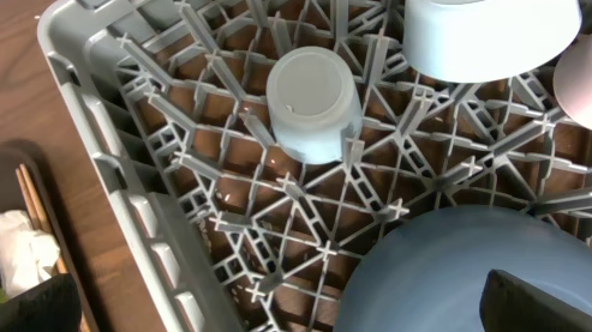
Prompt: If the gripper pulled the white tissue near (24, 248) sideways toward itself, which way would the white tissue slide, right or left, from the camera's view?
Response: Right.

Prompt: Which side edge, right or left, would the white tissue leave the frame through if it took the shortest horizontal path out?
Response: Left.

Prompt: After the wrist spins the camera 360 degrees about its viewing axis, where does the white bowl near (491, 5) appear, right or left?
Response: Right.

Prompt: Turn this picture through a full turn: is the white bowl near (491, 5) then on the right or left of it?
Response: Right.

